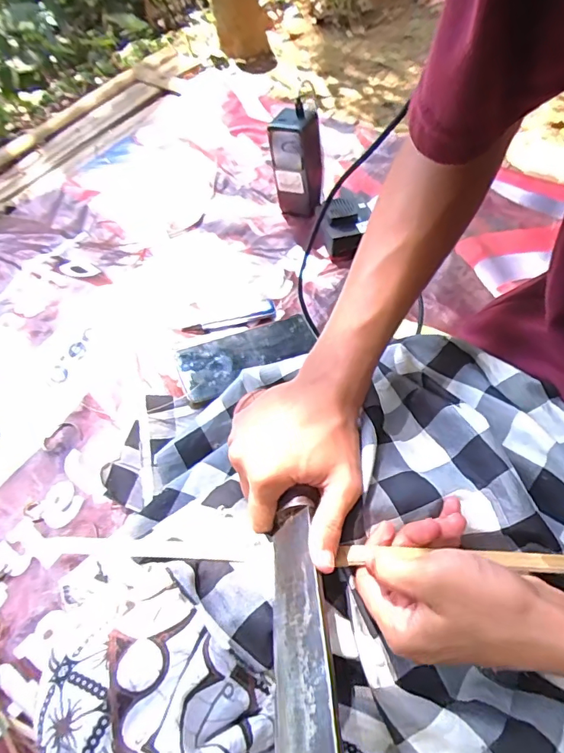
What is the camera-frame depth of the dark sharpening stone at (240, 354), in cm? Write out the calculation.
Edges: (180, 382), (315, 336)
Actual size across the view ~ 16.2 cm
Size in pixels = sqrt((315 - 180)**2 + (382 - 336)**2) = 143 px
Focal length ~ 460 px
Depth = focal length * actual size / size in pixels = 460 * 16.2 / 143 = 52.1 cm
